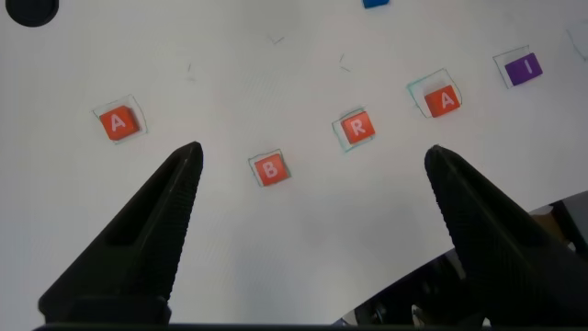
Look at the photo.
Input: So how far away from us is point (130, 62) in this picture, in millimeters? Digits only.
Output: 348
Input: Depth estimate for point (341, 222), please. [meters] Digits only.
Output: 0.356
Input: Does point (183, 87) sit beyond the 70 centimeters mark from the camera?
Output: Nope.
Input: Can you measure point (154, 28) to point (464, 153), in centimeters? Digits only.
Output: 40.8
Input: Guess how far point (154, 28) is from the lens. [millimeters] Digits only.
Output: 351
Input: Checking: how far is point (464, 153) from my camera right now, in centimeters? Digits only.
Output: 37.0
